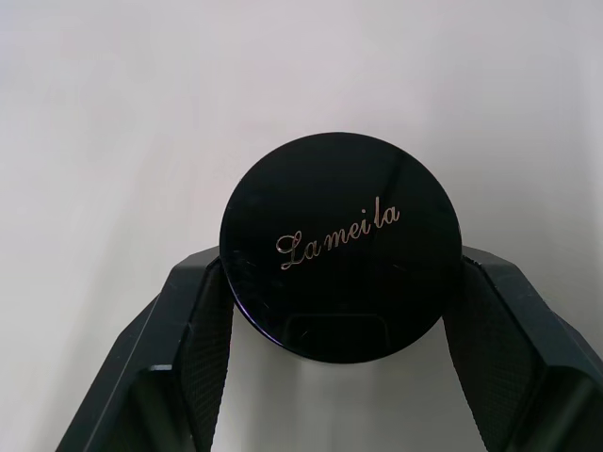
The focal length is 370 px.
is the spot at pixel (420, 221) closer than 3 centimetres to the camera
no

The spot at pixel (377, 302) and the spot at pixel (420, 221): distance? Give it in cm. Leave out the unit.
1.9

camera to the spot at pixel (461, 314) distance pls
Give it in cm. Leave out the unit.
7.9

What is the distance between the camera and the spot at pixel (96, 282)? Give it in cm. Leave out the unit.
10.9

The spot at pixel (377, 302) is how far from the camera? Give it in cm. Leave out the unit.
7.6

